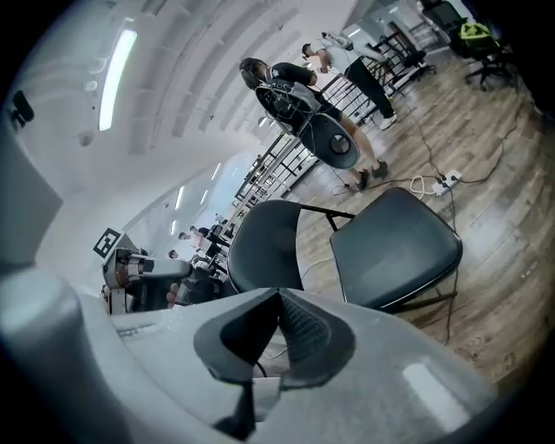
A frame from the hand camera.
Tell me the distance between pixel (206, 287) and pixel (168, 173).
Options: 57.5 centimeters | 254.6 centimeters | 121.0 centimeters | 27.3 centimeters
254.6 centimeters
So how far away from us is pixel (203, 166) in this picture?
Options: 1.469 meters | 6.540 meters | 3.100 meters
3.100 meters
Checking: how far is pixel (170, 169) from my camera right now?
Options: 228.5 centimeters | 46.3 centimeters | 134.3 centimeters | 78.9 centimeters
228.5 centimeters
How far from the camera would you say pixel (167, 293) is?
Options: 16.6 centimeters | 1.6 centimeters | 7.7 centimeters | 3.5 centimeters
16.6 centimeters
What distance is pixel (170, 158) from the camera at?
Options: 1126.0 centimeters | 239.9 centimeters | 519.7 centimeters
239.9 centimeters
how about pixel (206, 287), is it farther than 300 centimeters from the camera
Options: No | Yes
No
